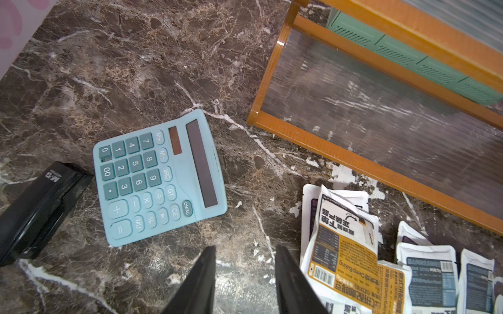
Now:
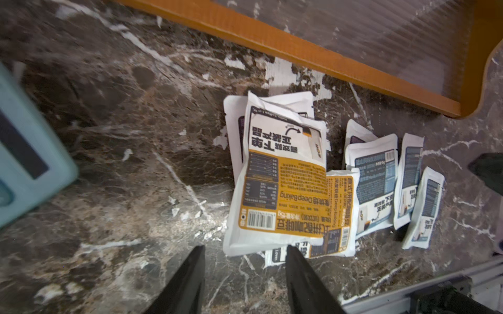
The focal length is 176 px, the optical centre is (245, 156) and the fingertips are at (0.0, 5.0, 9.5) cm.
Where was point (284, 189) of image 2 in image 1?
[342, 259]
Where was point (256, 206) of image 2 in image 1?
[321, 264]
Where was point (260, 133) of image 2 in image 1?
[327, 214]
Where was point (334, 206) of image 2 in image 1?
[384, 295]
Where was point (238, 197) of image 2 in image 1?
[309, 253]
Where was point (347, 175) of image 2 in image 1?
[398, 270]
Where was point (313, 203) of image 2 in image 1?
[365, 278]
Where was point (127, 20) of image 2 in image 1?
[258, 133]
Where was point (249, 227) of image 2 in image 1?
[315, 278]
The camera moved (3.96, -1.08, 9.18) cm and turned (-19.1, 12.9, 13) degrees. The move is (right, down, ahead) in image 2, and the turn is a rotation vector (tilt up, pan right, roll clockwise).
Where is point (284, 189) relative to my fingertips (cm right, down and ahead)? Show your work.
Same point in image 1: (342, 259)
Lens distortion: small, but non-square pixels can throw off triangulation
Depth by eye ≈ 13.4 cm
Right of the camera = (x − centre x) × depth / focal length = (284 − 245) × 13.4 / 176 = 3.0 cm
Down from the camera = (y − centre y) × depth / focal length = (189 − 156) × 13.4 / 176 = 2.5 cm
From the fingertips = (right, down, depth) − fingertips = (3.0, 2.5, 13.4) − (0.0, 5.0, 9.5) = (3.0, -2.5, 3.9) cm
Between the fingers? no
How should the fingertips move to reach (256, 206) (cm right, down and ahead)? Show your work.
Same point in image 1: (321, 264)
Lens distortion: small
With the camera's turn undone = (321, 264) rotated by (19.1, -12.9, -13) degrees = (284, 179)
Parallax in x = 284 − 256 = 28 px
Pixels from centre = 284 − 245 = 39 px
Depth = (focal length × move right − pixels from centre × move ahead) / parallax = (176 × 3.96 − 39 × 9.18) / 28 = (696.96 − 358.02) / 28 = 338.94 / 28 = 12.1 cm
Right of the camera ≈ 0.7 cm
Down from the camera ≈ 3.2 cm
From the fingertips = (right, down, depth) − fingertips = (0.7, 3.2, 12.1) − (0.0, 5.0, 9.5) = (0.7, -1.8, 2.6) cm
Between the fingers? no
